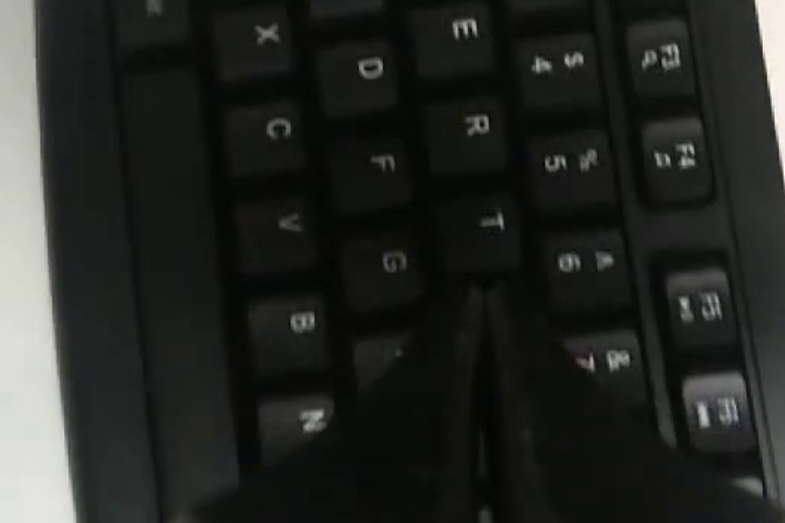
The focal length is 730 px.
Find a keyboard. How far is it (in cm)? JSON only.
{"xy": [355, 81], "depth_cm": 13.8}
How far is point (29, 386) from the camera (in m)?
0.15
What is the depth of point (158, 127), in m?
0.14
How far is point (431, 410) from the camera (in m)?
0.08
